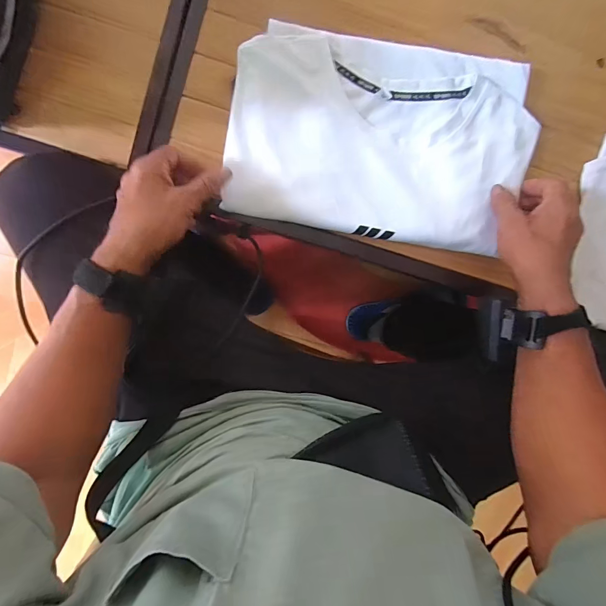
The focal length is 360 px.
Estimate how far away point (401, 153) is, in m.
0.402
